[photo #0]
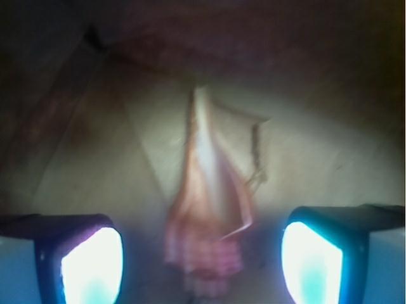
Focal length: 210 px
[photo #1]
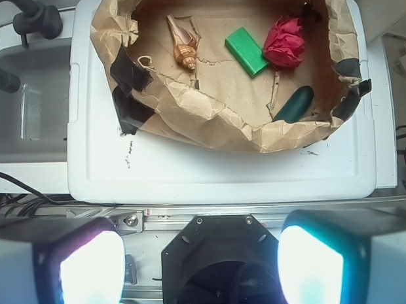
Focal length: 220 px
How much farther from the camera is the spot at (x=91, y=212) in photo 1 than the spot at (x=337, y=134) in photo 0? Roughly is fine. 18 cm
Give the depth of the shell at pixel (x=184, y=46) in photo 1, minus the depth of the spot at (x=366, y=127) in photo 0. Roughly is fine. 17 cm
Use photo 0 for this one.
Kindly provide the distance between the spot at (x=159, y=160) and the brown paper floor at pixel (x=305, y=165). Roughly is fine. 7 cm
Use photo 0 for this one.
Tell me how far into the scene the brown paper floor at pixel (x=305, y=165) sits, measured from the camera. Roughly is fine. 10 cm
